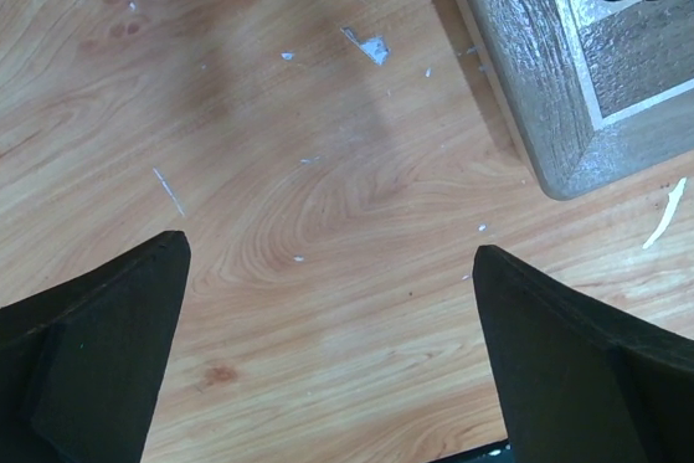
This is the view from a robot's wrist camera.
Where does the white scrap seen at (678,191) sit, left or right, with respect to the gripper?
right
How far is the board seen at (626,81) from the end of the gripper fingers in cm? A rough figure will do. Don't use digits.
ten centimetres
